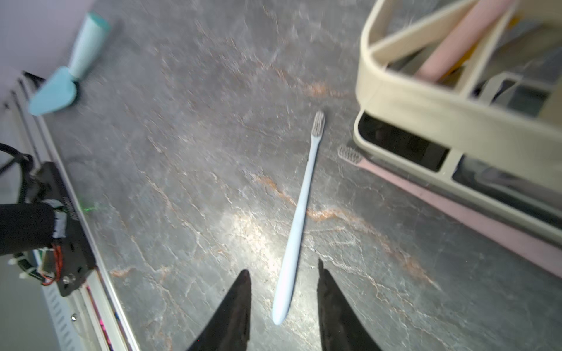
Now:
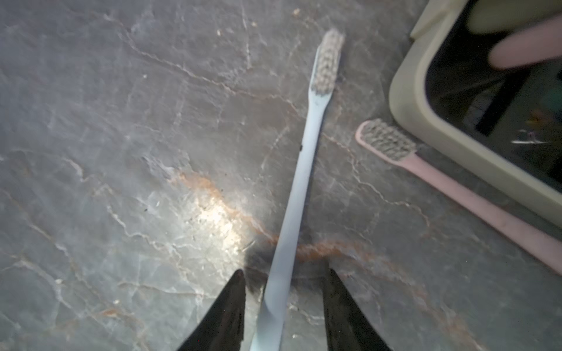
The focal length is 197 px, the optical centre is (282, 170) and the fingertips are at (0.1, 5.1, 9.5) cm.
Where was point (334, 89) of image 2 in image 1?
[322, 134]
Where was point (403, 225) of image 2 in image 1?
[369, 199]
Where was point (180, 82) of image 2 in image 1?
[260, 137]
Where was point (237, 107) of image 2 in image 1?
[284, 145]
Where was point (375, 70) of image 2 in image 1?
[346, 124]
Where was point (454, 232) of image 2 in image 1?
[399, 203]
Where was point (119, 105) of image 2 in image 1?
[235, 148]
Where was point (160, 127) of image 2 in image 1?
[251, 156]
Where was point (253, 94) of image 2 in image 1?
[291, 139]
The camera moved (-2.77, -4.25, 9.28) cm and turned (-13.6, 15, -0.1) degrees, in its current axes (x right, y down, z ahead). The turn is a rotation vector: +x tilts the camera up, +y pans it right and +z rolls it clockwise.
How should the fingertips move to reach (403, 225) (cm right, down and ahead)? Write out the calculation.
Match in image 1: (369, 199)
Lens distortion: small
Without the rotation = (369, 199) rotated by (13.6, -15, 0.1) degrees = (312, 151)
Shift in x = 312 − 403 = -91 px
Pixels from centre = 312 − 282 = 30 px
Depth = (focal length × move right − pixels from centre × move ahead) / shift = (197 × (-2.77) − 30 × 9.28) / (-91) = (-545.69 − 278.4) / (-91) = -824.09 / (-91) = 9.1 cm
Right of the camera = (x − centre x) × depth / focal length = (403 − 282) × 9.1 / 197 = 5.6 cm
Down from the camera = (y − centre y) × depth / focal length = (225 − 170) × 9.1 / 197 = 2.5 cm
Offset = (right, down, depth) − fingertips = (5.6, 2.5, 9.1) − (0.1, 5.1, 9.5) = (5.5, -2.6, -0.4) cm
Between the fingers? no
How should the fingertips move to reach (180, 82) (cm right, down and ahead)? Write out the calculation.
Match in image 1: (260, 137)
Lens distortion: small, but non-square pixels can throw off triangulation
Estimated depth ≈ 9.0 cm
Right of the camera ≈ -4.7 cm
Down from the camera ≈ -3.8 cm
Offset = (right, down, depth) − fingertips = (-4.7, -3.8, 9.0) − (0.1, 5.1, 9.5) = (-4.8, -8.9, -0.5) cm
Between the fingers? no
